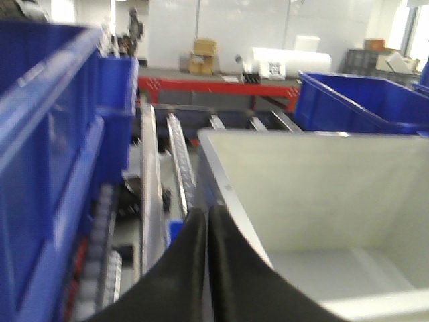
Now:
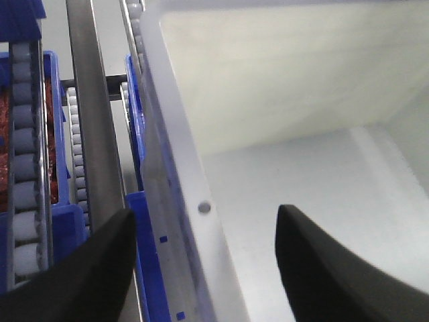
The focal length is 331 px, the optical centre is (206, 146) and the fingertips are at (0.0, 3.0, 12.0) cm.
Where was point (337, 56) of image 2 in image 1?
[315, 170]
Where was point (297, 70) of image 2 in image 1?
[290, 178]
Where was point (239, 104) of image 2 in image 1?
[255, 200]
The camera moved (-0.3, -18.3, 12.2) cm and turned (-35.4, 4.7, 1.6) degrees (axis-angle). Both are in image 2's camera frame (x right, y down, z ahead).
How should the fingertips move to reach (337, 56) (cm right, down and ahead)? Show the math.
In image 1: (315, 170)
Lens distortion: small
Without the rotation = (315, 170) rotated by (35.4, -4.7, -1.6) degrees = (298, -56)
Shift in y = -56 - 56 = -112 px
Pixels from centre = -56 - 146 = -202 px
Depth = (focal length · move down - pixels from centre · move ahead) / shift = (331 · (-18.3) - (-202) · 12.2) / (-112) = (-6057.3 - (-2464.4)) / (-112) = -3592.9 / (-112) = 32.1 cm
Right of the camera = (x - centre x) · depth / focal length = (337 - 206) · 32.1 / 331 = 12.7 cm
Down from the camera = (y - centre y) · depth / focal length = (56 - 146) · 32.1 / 331 = -8.7 cm
From the fingertips = (right, down, depth) - fingertips = (12.7, -8.7, 32.1) - (0.0, 3.0, 12.0) = (12.7, -11.7, 20.1) cm
Is that point where the fingertips would close? no
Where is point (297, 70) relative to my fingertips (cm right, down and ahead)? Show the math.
In image 1: (290, 178)
Lens distortion: small
Without the rotation = (290, 178) rotated by (35.4, -4.7, -1.6) degrees = (269, -45)
Shift in y = -45 - 70 = -115 px
Pixels from centre = -45 - 146 = -191 px
Depth = (focal length · move down - pixels from centre · move ahead) / shift = (331 · (-18.3) - (-191) · 12.2) / (-115) = (-6057.3 - (-2330.2)) / (-115) = -3727.1 / (-115) = 32.4 cm
Right of the camera = (x - centre x) · depth / focal length = (297 - 206) · 32.4 / 331 = 8.9 cm
Down from the camera = (y - centre y) · depth / focal length = (70 - 146) · 32.4 / 331 = -7.4 cm
From the fingertips = (right, down, depth) - fingertips = (8.9, -7.4, 32.4) - (0.0, 3.0, 12.0) = (8.9, -10.4, 20.4) cm
Is that point where the fingertips would close? no
